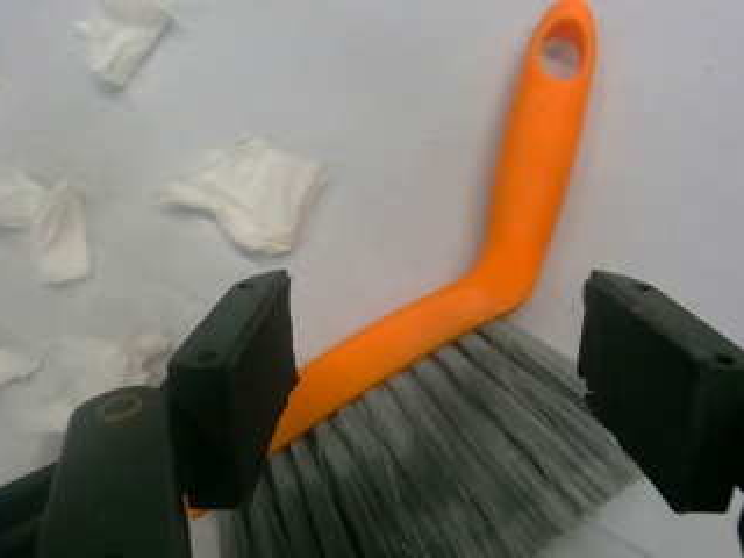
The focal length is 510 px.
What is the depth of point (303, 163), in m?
0.17
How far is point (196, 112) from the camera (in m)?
0.19
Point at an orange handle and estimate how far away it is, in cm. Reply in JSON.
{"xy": [489, 291], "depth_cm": 14.7}
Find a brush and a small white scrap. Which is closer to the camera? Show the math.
Brush: pixel (445, 456), depth ≈ 14.0 cm
Small white scrap: pixel (254, 187), depth ≈ 17.2 cm
Depths: 14.0 < 17.2
Answer: brush
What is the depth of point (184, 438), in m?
0.07
